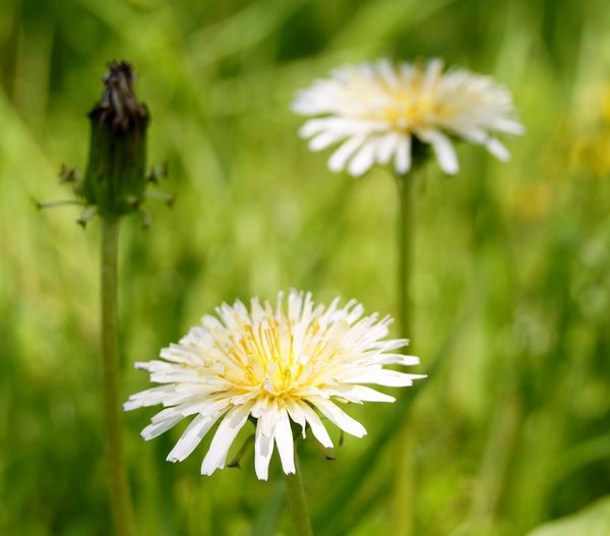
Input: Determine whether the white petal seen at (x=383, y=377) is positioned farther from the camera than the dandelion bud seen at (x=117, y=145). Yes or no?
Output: no
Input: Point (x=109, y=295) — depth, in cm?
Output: That's 20.6 centimetres.
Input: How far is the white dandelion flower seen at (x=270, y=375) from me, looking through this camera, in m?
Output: The camera is 0.172 metres from the white dandelion flower seen at (x=270, y=375).
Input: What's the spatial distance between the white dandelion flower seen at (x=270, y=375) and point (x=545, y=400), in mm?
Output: Around 107 millimetres.
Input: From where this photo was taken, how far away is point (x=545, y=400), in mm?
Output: That's 265 millimetres.
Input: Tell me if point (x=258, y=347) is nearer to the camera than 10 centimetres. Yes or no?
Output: no
